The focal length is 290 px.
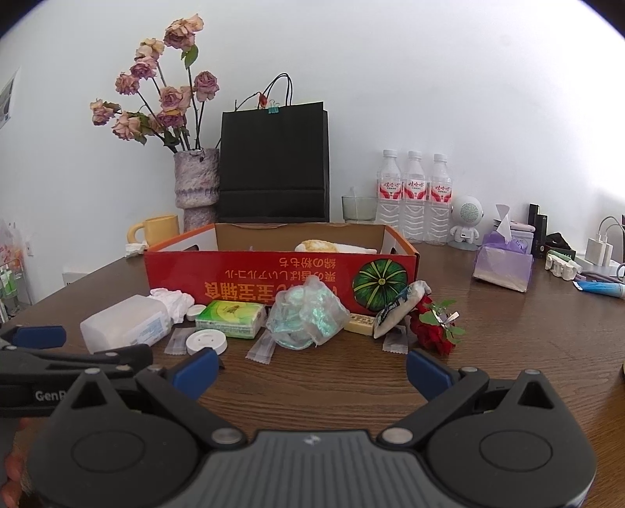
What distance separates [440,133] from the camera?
2.036 feet

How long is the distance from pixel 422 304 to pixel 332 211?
0.525m

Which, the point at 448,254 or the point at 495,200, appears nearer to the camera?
the point at 448,254

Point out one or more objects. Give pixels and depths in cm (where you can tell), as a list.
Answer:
- green tissue pack (231,317): 28.8 cm
- red rose (434,328): 24.4 cm
- purple tissue pack (502,266): 39.7 cm
- crumpled clear bag (307,317)
- frosted plastic case (121,326): 22.8 cm
- white round disc (206,341)

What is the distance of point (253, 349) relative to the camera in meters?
0.265

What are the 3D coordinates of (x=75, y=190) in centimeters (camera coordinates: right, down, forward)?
(-97.2, -37.7, 84.7)

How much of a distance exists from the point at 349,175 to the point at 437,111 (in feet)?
0.973

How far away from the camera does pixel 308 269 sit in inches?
12.08

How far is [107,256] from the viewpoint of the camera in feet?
3.029

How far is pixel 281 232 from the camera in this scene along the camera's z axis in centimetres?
52.8

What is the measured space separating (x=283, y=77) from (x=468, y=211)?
0.581 m

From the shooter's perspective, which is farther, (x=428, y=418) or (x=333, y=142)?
(x=333, y=142)

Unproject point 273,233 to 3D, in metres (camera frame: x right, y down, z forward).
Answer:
(-0.074, -0.091, 0.529)

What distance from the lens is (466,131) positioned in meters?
0.604

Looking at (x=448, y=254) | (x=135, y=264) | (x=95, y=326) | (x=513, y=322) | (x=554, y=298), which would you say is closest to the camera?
(x=95, y=326)

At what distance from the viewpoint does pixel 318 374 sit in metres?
0.238

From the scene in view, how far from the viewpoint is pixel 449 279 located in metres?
0.446

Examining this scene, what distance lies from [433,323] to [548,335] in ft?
0.610
